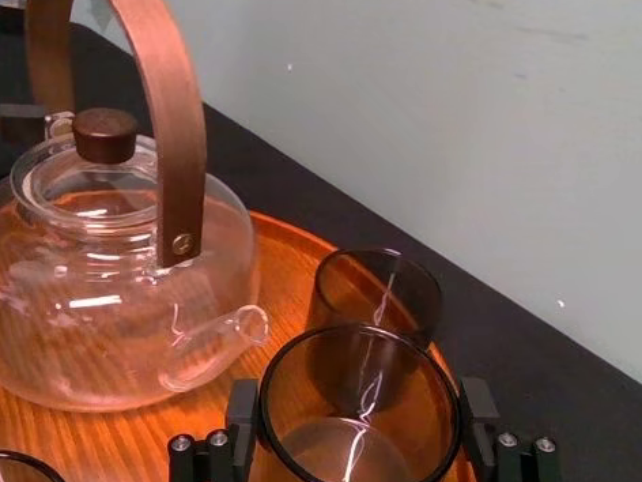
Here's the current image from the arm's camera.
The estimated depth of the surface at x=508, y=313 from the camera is 14.5 inches.
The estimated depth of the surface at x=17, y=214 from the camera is 9.1 inches.
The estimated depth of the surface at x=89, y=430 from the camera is 9.7 inches.
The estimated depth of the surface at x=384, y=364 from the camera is 7.8 inches.
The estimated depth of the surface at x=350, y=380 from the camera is 8.0 inches.
